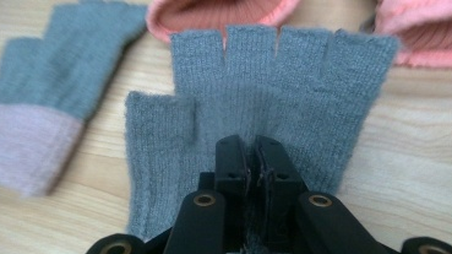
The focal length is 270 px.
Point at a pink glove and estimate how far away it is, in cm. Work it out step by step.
Location: (175, 15)
Edges: (147, 21), (283, 21)
Size in the image = 283 − 147 = 136 px
Real size ≈ 8.3 cm
Distance from the camera = focal length × real size ÷ size in the image = 270 × 8.3 ÷ 136 = 16.5 cm
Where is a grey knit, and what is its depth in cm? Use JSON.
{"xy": [293, 93], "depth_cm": 10.1}
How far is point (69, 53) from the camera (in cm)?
19.0
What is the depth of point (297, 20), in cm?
18.2
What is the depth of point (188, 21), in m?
0.17
